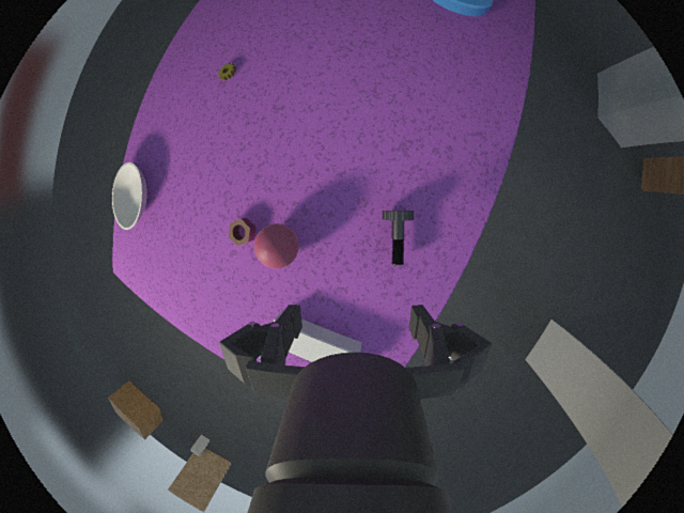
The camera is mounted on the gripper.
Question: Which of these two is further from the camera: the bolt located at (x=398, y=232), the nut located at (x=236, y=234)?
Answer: the nut

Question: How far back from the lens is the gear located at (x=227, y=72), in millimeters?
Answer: about 193 mm

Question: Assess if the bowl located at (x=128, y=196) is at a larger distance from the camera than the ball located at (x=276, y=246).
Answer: yes

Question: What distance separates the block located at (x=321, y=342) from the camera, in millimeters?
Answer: about 227 mm

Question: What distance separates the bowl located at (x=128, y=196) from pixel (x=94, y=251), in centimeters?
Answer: about 238.7 cm

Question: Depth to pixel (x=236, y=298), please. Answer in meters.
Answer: about 0.260 m

